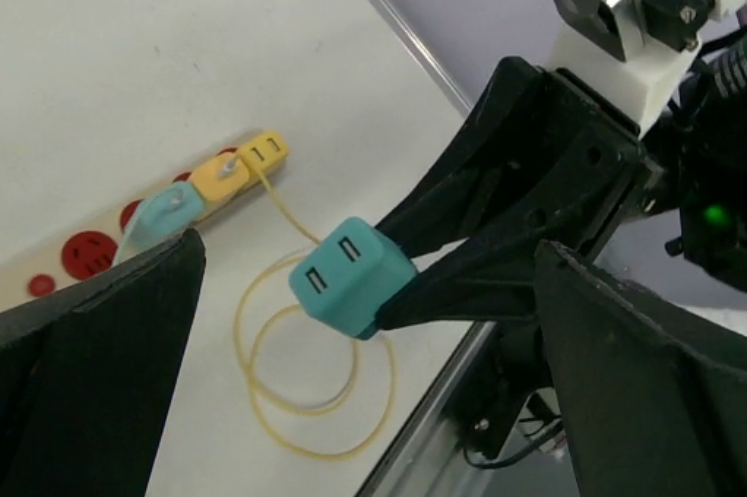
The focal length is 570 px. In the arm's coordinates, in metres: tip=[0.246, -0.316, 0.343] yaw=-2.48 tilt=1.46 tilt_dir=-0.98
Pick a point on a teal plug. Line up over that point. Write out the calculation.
Teal plug: at (355, 269)
Spot straight below the gripper: (106, 418)
Error right in the image ≈ 0.035 m
Error up in the image ≈ 0.025 m
Image right, in the arm's axes = (cos(yaw), sin(yaw)) = (cos(-2.48), sin(-2.48)) = (-0.789, -0.614)
Image up, in the arm's axes = (-sin(yaw), cos(yaw)) = (0.614, -0.789)
Move = error right × image right + error up × image up = 0.035 × (-0.789, -0.614) + 0.025 × (0.614, -0.789) = (-0.012, -0.041) m
Goal = tip + move = (0.246, -0.316) + (-0.012, -0.041) = (0.234, -0.357) m
Length of the move = √((-0.012)² + (-0.041)²) = 0.043 m
Lined up before the move (within 0.02 m)? 0.043 ≥ 0.02, so no
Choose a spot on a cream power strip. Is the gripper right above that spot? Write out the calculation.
Cream power strip: at (79, 252)
Spot straight below the gripper: (106, 418)
Error right in the image ≈ -0.048 m
Error up in the image ≈ 0.097 m
Image right, in the arm's axes = (cos(yaw), sin(yaw)) = (cos(-2.48), sin(-2.48)) = (-0.789, -0.614)
Image up, in the arm's axes = (-sin(yaw), cos(yaw)) = (0.614, -0.789)
Move = error right × image right + error up × image up = -0.048 × (-0.789, -0.614) + 0.097 × (0.614, -0.789) = (0.097, -0.047) m
Goal = tip + move = (0.246, -0.316) + (0.097, -0.047) = (0.343, -0.363) m
Length of the move = √(0.097² + (-0.047)²) = 0.108 m
Lined up (within 0.02 m)? 0.108 ≥ 0.02, so no
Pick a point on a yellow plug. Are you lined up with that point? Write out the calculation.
Yellow plug: at (222, 174)
Spot straight below the gripper: (106, 418)
Error right in the image ≈ 0.022 m
Error up in the image ≈ 0.157 m
Image right, in the arm's axes = (cos(yaw), sin(yaw)) = (cos(-2.48), sin(-2.48)) = (-0.789, -0.614)
Image up, in the arm's axes = (-sin(yaw), cos(yaw)) = (0.614, -0.789)
Move = error right × image right + error up × image up = 0.022 × (-0.789, -0.614) + 0.157 × (0.614, -0.789) = (0.079, -0.137) m
Goal = tip + move = (0.246, -0.316) + (0.079, -0.137) = (0.325, -0.453) m
Length of the move = √(0.079² + (-0.137)²) = 0.158 m
Lined up (within 0.02 m)? 0.158 ≥ 0.02, so no
